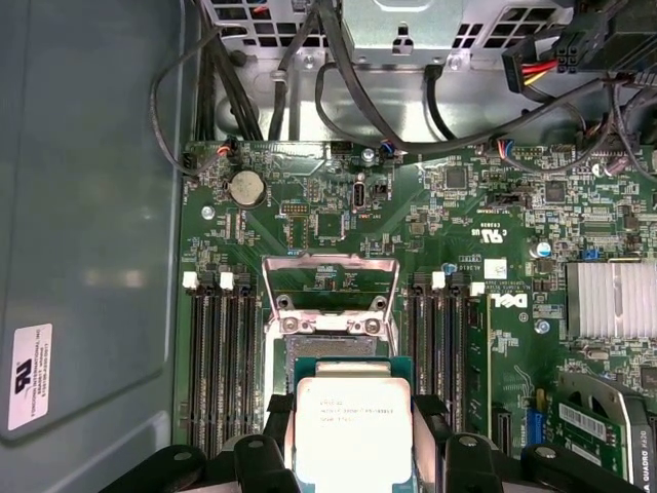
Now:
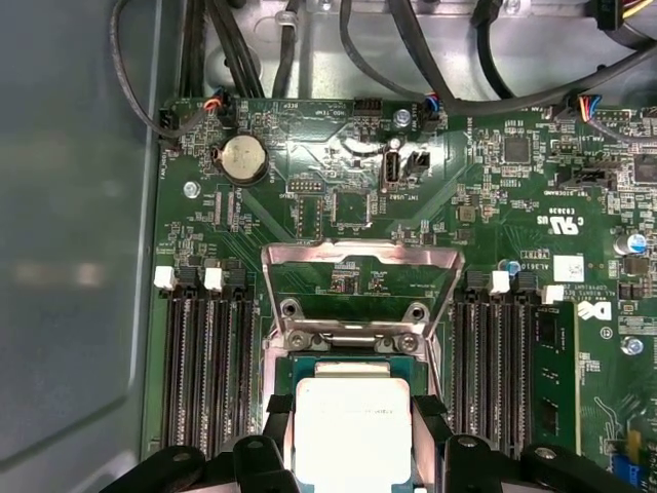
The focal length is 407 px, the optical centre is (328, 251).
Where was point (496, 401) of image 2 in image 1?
[439, 369]
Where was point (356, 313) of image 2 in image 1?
[334, 304]
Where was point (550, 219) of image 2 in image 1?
[481, 231]
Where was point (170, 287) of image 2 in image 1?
[194, 287]
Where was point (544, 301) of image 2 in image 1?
[471, 294]
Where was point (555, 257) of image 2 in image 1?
[485, 260]
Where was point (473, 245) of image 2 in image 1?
[422, 252]
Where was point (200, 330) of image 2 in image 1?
[216, 319]
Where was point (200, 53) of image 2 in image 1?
[211, 103]
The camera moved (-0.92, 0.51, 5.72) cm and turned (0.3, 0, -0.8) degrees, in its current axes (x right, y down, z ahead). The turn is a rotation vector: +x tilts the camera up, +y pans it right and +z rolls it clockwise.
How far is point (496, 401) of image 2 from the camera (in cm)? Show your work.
Same point in image 1: (439, 369)
Lens distortion: small
Corrected for the turn = (439, 369) rotated by (-0.3, 0, 0.8) degrees = (437, 373)
Shift in x = 437 - 496 = -59 px
Pixels from centre = 437 - 328 = 109 px
Depth = (focal length · move right - pixels from centre · move ahead) / shift = (407 · (-0.92) - 109 · 5.72) / (-59) = (-374.44 - 623.48) / (-59) = -997.92 / (-59) = 16.9 cm
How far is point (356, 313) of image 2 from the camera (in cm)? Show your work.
Same point in image 1: (334, 304)
Lens distortion: small
Corrected for the turn = (334, 304) rotated by (-0.3, 0, 0.8) degrees = (333, 306)
Shift in x = 333 - 356 = -23 px
Pixels from centre = 333 - 328 = 5 px
Depth = (focal length · move right - pixels from centre · move ahead) / shift = (407 · (-0.92) - 5 · 5.72) / (-23) = (-374.44 - 28.6) / (-23) = -403.04 / (-23) = 17.5 cm
